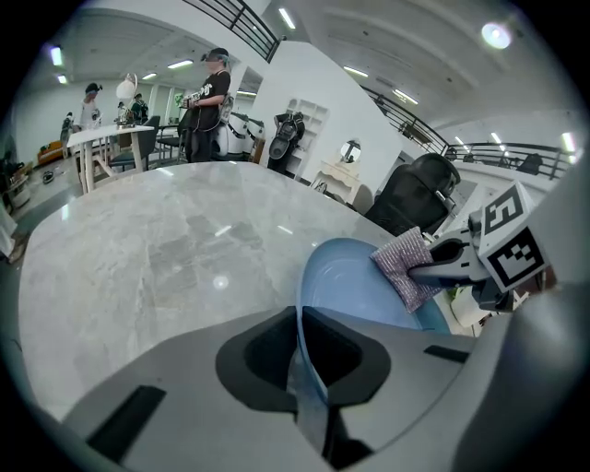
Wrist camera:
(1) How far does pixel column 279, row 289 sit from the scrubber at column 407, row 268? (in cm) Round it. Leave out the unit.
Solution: 21
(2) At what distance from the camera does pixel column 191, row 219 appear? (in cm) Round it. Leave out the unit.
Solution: 16
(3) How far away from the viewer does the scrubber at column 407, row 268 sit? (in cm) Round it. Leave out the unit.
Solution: 19
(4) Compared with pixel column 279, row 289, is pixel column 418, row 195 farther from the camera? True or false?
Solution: True
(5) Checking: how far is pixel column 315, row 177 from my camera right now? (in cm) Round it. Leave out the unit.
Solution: 323
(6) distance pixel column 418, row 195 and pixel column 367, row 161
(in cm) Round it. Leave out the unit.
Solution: 297
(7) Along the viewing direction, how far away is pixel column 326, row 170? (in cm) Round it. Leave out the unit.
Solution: 297
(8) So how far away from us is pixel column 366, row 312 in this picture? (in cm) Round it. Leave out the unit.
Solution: 15
